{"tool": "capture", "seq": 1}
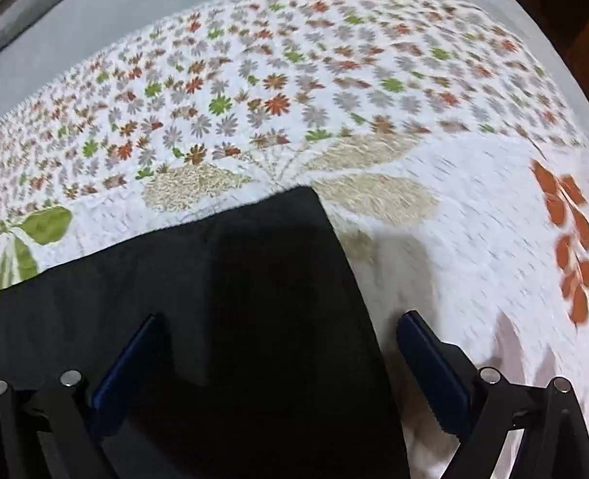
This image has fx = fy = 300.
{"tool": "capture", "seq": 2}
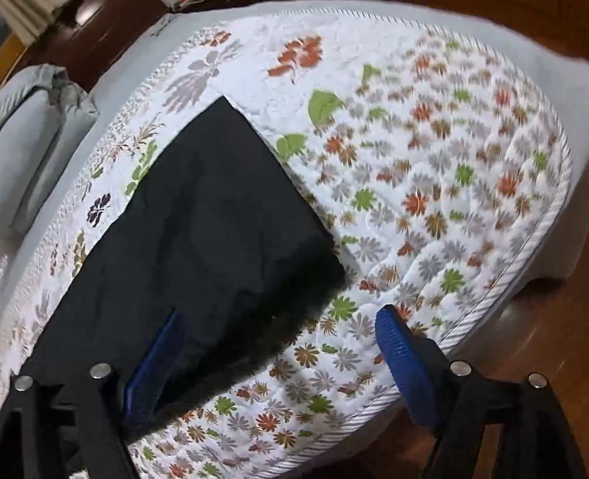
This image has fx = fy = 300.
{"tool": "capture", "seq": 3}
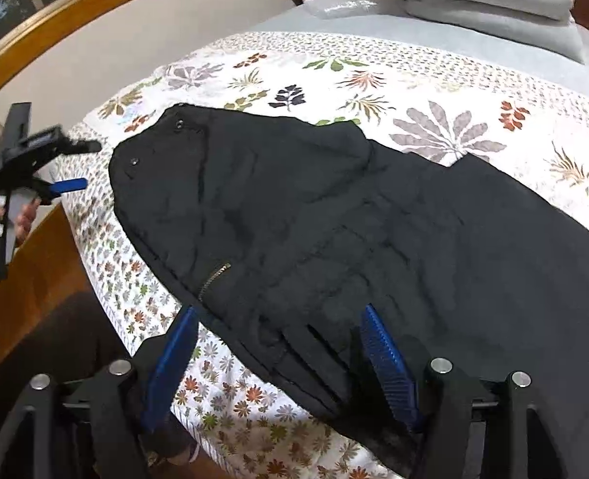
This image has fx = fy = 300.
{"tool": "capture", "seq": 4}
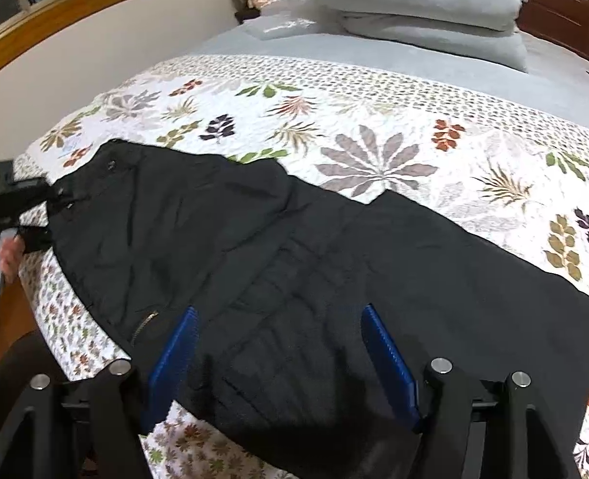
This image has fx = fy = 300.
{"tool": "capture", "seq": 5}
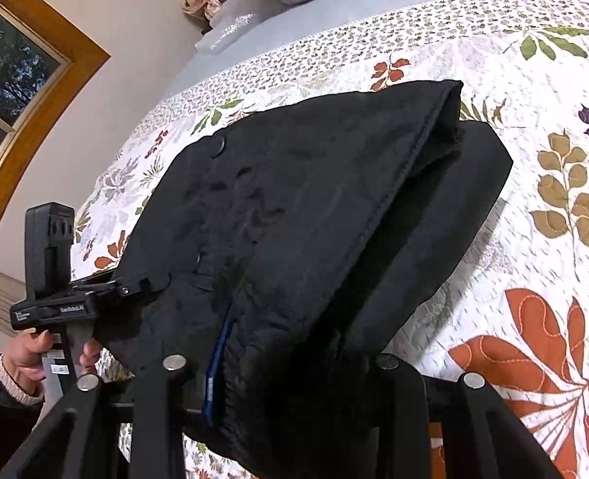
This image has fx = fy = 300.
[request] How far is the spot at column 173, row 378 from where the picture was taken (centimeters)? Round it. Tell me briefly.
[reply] 7 centimetres, roughly.
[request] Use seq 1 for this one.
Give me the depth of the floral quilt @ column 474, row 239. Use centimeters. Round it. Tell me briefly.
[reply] Depth: 13 centimetres.
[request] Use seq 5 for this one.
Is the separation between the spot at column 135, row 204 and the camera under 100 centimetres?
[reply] yes
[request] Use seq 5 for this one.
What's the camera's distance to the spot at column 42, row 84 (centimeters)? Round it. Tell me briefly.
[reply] That's 97 centimetres.
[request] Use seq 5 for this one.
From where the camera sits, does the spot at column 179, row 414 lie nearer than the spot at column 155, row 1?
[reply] yes
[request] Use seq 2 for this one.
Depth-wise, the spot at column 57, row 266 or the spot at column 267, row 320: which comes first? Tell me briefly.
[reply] Going with the spot at column 267, row 320.
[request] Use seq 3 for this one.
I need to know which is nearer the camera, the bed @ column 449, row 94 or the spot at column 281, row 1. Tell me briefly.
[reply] The bed @ column 449, row 94 sits closer.
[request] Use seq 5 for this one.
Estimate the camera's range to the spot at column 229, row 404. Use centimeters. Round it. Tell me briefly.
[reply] It's roughly 8 centimetres from the lens.
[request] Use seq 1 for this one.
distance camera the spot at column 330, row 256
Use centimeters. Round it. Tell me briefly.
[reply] The camera is 13 centimetres from the spot at column 330, row 256.
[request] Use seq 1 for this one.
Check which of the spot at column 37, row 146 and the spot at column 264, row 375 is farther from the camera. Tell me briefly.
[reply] That's the spot at column 37, row 146.
